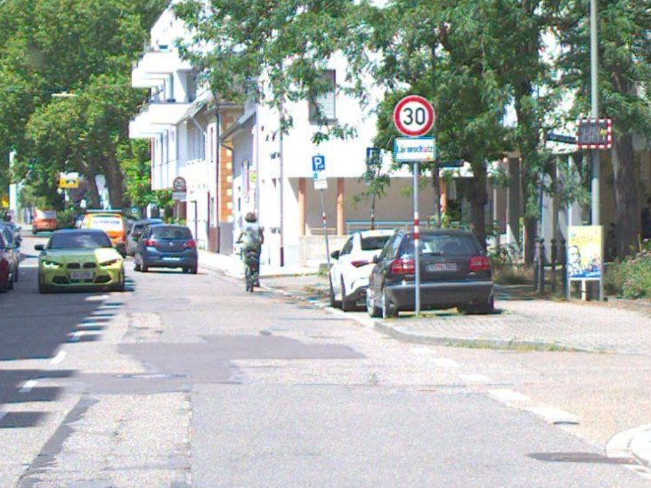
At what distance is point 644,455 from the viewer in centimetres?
2079

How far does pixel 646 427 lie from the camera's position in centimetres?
2335

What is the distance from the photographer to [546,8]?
171 ft

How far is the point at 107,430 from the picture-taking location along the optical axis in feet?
75.1
